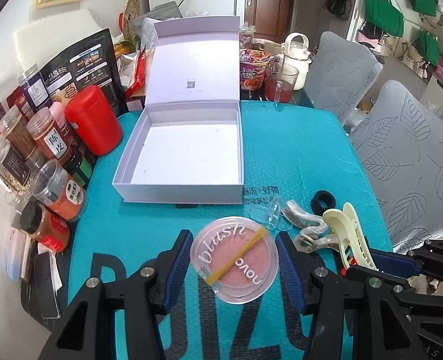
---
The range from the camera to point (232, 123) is 0.446 metres.
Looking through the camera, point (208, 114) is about 0.438 metres away.
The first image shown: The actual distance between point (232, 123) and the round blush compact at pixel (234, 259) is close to 0.385 metres.
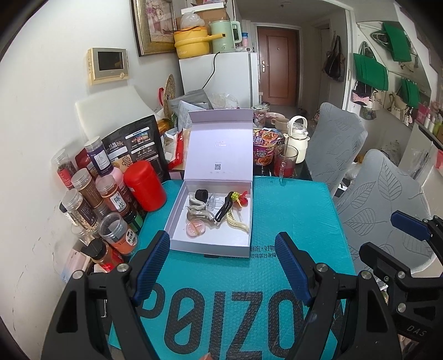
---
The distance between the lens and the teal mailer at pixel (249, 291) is 0.337 metres.
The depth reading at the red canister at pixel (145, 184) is 0.477 metres.
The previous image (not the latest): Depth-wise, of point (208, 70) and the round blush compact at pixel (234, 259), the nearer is the round blush compact at pixel (234, 259).
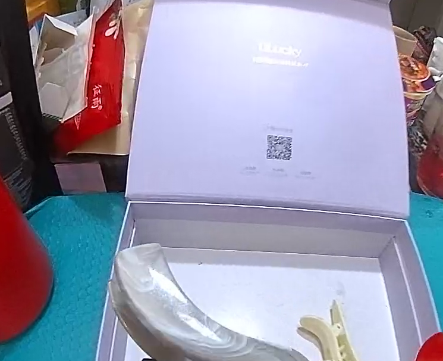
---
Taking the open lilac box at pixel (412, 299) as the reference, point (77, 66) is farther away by 0.057 metres.
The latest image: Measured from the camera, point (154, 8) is 0.305 metres away.
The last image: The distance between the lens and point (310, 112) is 0.284 metres.
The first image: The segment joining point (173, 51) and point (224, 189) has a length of 0.388 metres.
